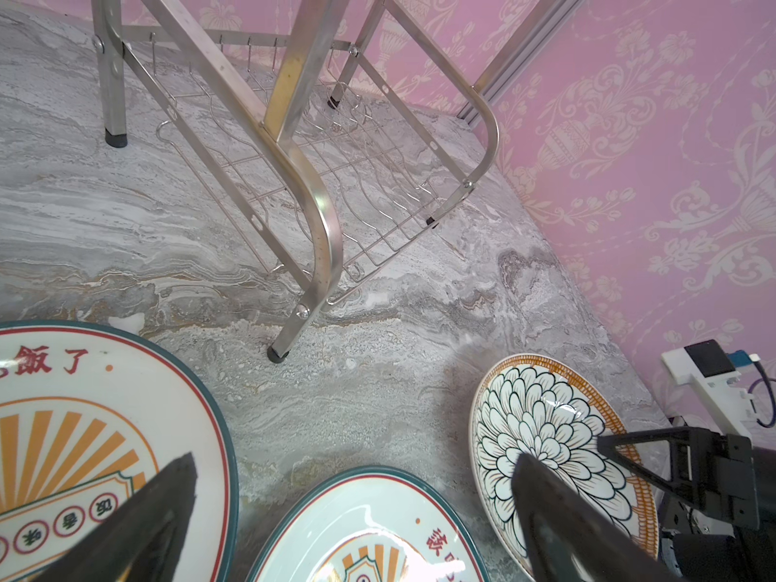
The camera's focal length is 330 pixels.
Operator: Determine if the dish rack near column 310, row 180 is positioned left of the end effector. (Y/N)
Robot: Y
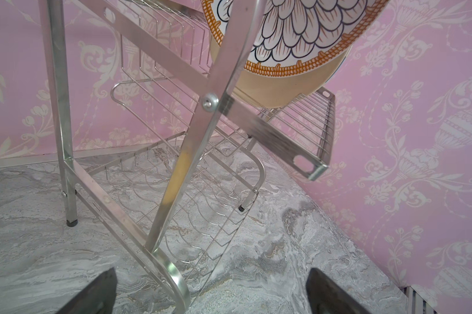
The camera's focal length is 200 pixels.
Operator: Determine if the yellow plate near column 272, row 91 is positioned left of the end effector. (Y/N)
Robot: N
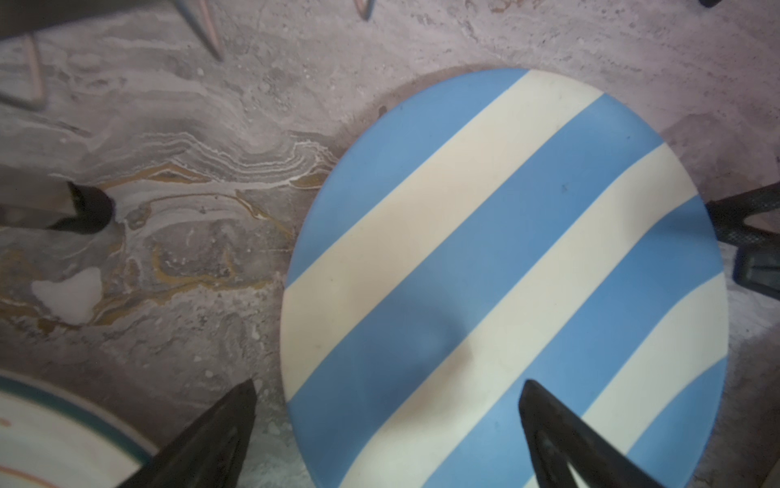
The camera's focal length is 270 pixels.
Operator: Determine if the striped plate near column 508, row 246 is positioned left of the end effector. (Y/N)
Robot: N
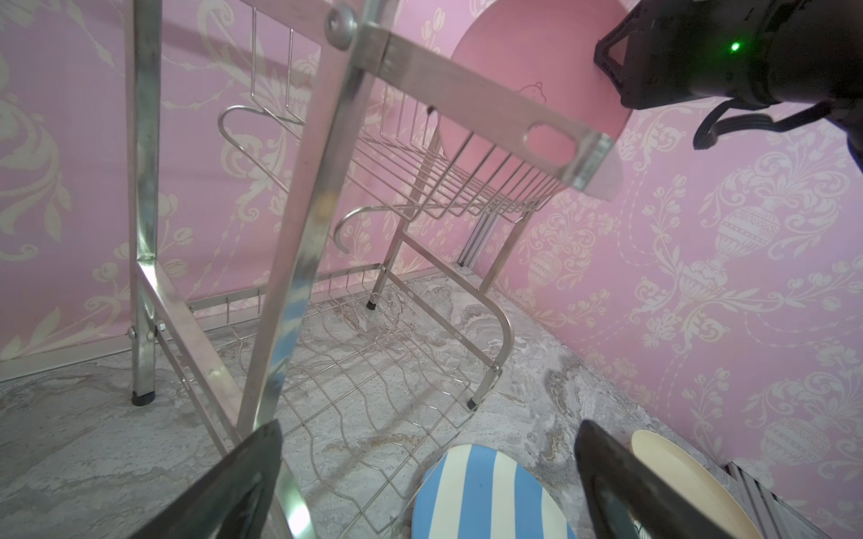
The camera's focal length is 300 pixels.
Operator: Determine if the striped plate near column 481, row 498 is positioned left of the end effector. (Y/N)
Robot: N
